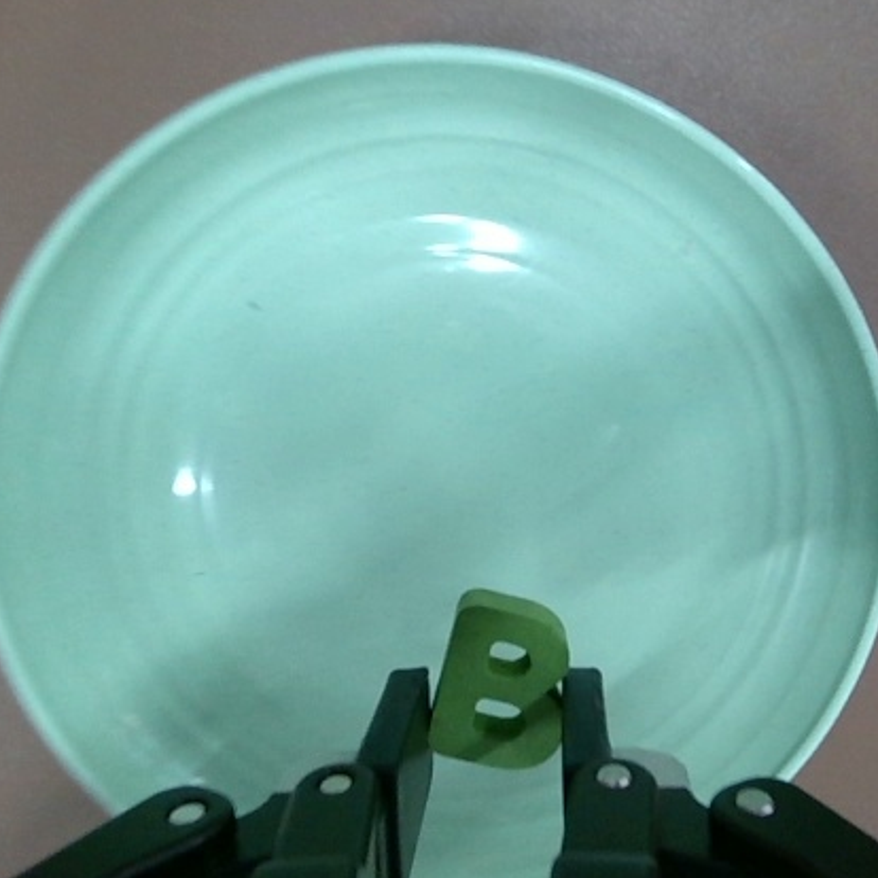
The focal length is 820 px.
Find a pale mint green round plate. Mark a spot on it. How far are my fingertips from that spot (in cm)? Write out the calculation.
Where the fingertips would meet: at (493, 713), depth ≈ 16.4 cm
Pale mint green round plate: at (408, 327), depth ≈ 18.9 cm
Forward = object depth - fingertip depth = 18.9 - 16.4 = 2.5 cm
Right of the fingertips ≈ -2.1 cm
Down from the fingertips ≈ -8.0 cm
Straight-line distance = √(forward² + right² + down²) = √(2.5² + (-2.1)² + (-8.0)²) = 8.6 cm
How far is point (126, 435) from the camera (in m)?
0.188
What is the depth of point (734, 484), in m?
0.197
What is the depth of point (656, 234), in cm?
18.2
